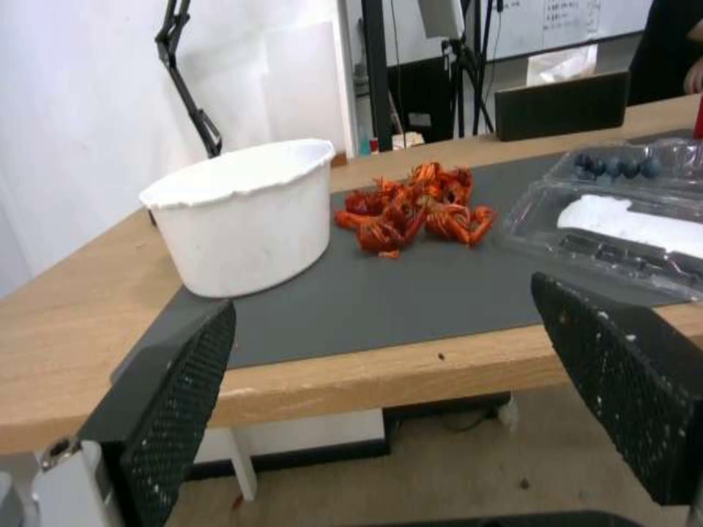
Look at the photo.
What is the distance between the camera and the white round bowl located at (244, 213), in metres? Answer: Its depth is about 0.345m.
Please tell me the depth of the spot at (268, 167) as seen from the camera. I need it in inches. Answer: 20.9in or so.
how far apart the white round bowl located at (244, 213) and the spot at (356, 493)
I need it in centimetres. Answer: About 93.2cm, straight-line.
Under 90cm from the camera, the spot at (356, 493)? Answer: no
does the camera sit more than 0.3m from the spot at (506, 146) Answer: yes
